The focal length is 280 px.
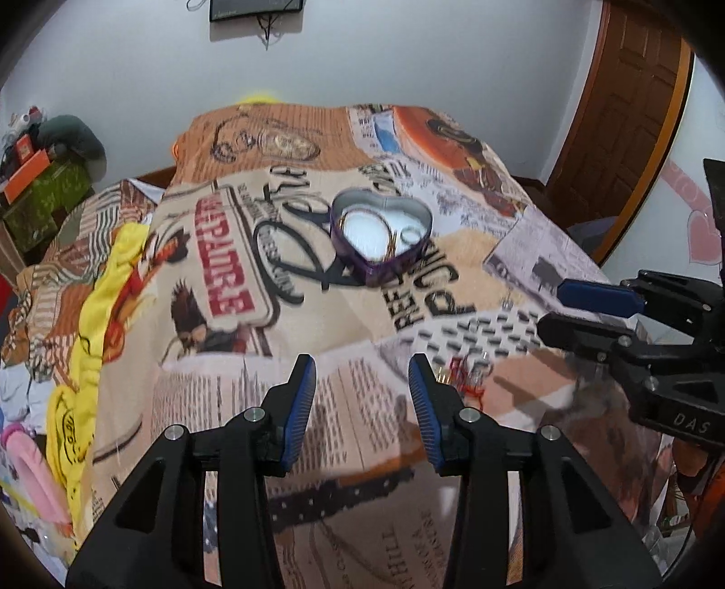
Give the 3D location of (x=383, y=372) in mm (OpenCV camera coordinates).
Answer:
(13, 52, 178)

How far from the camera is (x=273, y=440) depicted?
70 mm

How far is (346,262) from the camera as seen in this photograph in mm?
256

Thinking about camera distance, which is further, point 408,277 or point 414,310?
point 408,277

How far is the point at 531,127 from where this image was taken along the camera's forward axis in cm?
144.1

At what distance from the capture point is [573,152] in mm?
1410

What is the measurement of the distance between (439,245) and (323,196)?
14.6cm

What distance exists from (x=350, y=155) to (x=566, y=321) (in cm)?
51.4

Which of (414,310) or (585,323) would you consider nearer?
(585,323)

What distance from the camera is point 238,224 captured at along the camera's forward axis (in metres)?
0.27

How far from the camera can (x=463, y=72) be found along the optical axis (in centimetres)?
109.2

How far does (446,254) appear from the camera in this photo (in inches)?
10.20

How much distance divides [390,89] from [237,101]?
750mm

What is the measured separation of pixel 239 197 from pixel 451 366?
0.33 m

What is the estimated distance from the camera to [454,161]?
570mm

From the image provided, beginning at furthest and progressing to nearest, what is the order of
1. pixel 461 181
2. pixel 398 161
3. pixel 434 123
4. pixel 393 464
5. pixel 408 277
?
pixel 434 123
pixel 461 181
pixel 398 161
pixel 408 277
pixel 393 464

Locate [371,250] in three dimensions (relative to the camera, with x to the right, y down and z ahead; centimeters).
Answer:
(0.8, -3.7, 25.1)

